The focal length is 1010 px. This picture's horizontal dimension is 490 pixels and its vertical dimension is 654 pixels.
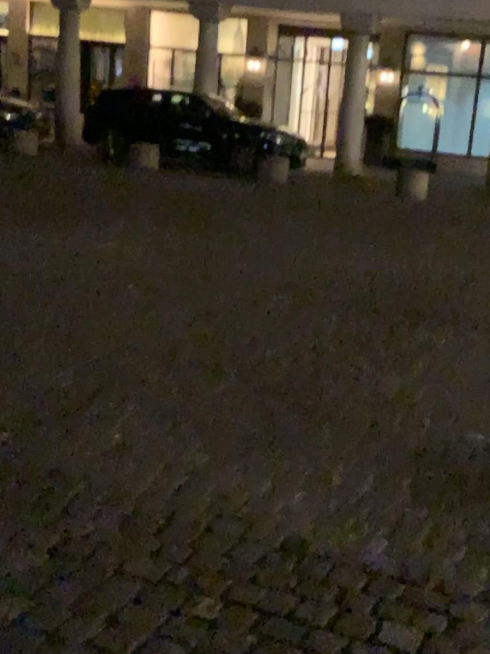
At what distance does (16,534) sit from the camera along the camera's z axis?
8.53ft

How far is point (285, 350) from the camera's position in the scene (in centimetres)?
462

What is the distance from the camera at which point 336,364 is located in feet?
14.6

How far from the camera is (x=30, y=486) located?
9.44 ft

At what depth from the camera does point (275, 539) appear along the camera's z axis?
269 cm

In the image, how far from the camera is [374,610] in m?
2.35

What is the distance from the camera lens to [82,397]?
144 inches

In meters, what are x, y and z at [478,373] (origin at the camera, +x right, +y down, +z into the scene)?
(1.04, 0.21, 4.43)

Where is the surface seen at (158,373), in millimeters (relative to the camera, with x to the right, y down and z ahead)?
(-345, 189, 4065)

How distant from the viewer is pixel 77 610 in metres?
2.27

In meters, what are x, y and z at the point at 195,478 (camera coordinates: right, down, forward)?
(-0.15, 0.45, 3.03)

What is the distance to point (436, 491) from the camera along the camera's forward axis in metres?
3.08
